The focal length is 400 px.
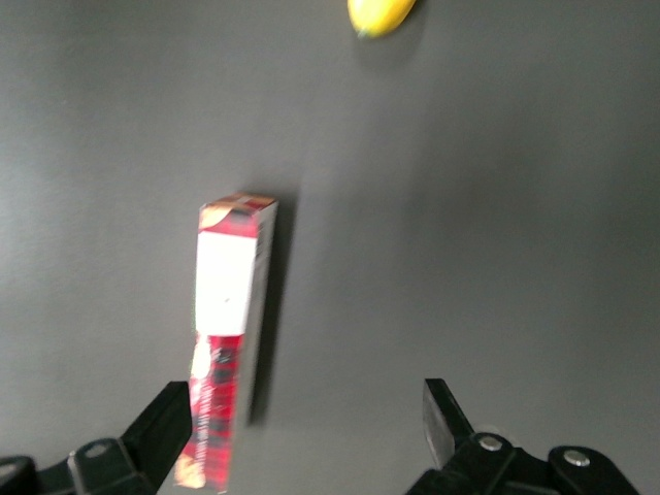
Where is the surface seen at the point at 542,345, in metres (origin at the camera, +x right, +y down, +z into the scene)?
(0.203, 0.090, 0.384)

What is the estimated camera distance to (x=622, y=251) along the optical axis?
0.36 metres

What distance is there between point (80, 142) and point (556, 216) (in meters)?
0.43

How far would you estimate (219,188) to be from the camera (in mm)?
362

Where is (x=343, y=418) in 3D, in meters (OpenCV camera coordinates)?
(0.011, 0.171, 0.413)

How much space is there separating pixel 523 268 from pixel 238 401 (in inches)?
11.21

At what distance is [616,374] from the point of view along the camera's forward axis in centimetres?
38.8

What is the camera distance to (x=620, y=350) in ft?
1.25

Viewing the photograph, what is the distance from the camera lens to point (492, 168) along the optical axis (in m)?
0.35

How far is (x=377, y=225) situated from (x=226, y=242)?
0.14 m

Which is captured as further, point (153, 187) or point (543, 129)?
point (153, 187)

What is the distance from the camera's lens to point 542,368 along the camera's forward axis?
0.39 metres

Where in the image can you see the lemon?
[380,13]

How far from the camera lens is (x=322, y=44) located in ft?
1.08

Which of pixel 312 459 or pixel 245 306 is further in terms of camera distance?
pixel 312 459

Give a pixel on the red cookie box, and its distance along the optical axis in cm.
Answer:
(231, 330), 31.5 cm

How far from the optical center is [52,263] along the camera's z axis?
0.39m

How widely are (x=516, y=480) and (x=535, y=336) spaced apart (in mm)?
324

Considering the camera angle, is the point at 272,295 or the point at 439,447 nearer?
the point at 439,447
